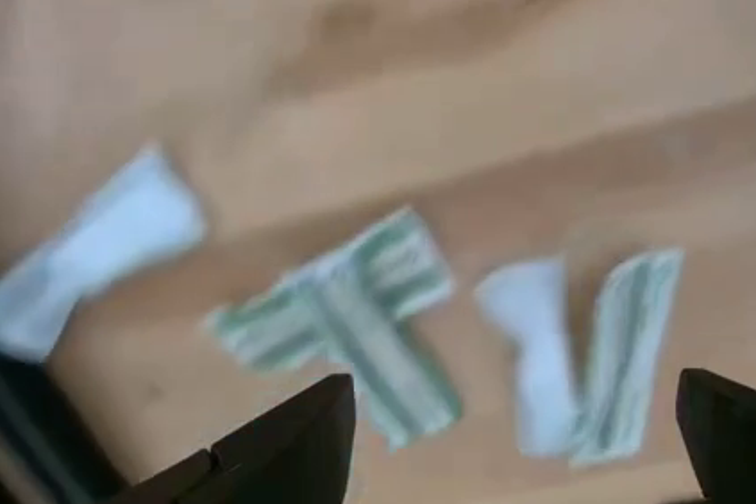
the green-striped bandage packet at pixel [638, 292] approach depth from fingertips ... 3.6 inches
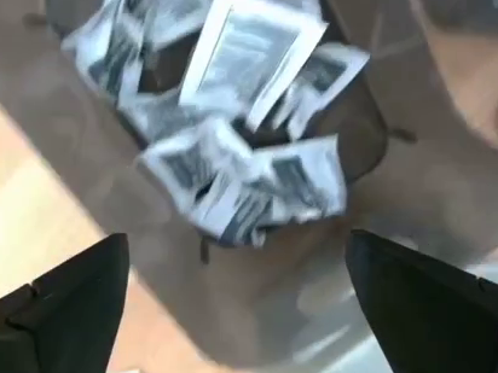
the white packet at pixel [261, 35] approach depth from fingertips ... 3.4 inches
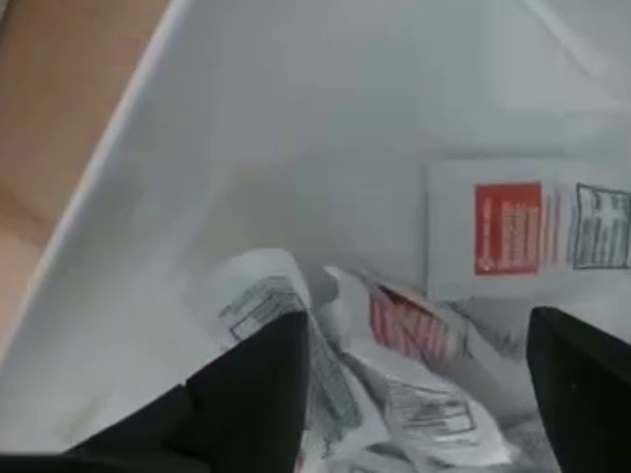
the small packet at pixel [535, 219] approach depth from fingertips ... 1.3 inches
